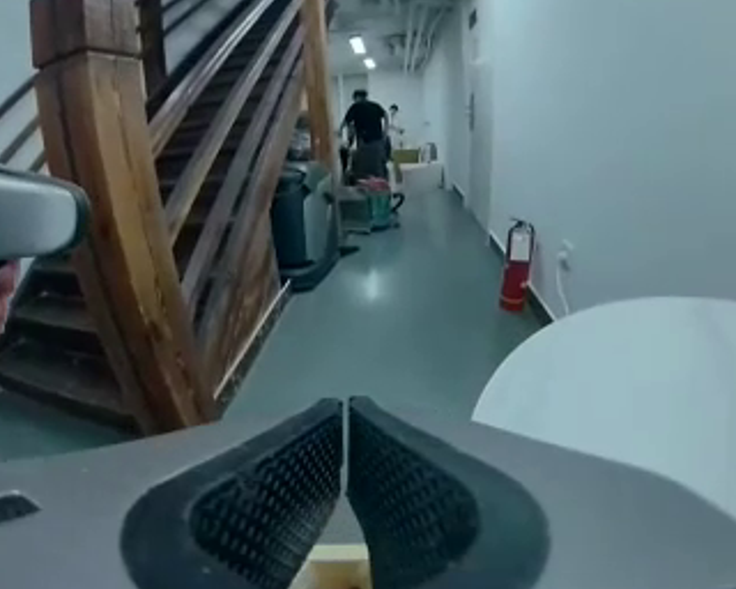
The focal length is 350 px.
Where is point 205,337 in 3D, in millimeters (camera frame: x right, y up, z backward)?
(-582, -167, -1202)

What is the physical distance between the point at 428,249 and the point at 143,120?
7.744ft

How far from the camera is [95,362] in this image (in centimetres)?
129.3

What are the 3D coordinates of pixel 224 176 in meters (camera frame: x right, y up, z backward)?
(-0.558, 0.446, -1.227)

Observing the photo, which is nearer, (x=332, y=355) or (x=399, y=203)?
(x=332, y=355)

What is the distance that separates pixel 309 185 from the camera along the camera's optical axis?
196.1cm

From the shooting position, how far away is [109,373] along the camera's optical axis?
1.241m

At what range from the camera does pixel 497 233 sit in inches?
97.64

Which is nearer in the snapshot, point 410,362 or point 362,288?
point 410,362

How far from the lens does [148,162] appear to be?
2.057ft

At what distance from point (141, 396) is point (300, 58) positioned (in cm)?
241.5

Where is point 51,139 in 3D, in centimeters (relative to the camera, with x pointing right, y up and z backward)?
(-60.7, 27.2, -47.5)

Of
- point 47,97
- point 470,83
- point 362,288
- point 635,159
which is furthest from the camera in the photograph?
point 470,83

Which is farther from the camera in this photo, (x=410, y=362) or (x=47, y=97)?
(x=410, y=362)

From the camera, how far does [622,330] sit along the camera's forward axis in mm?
351

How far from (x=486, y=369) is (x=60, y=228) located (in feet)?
5.152

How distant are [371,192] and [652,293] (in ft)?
8.105

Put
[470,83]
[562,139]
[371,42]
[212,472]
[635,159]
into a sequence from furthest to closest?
[371,42] → [470,83] → [562,139] → [635,159] → [212,472]

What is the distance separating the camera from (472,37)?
2.596 m

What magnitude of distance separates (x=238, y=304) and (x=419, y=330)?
2.963 ft

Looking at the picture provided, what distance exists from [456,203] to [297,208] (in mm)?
2483

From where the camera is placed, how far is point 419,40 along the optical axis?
3.772 metres

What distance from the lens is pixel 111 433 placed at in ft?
3.685
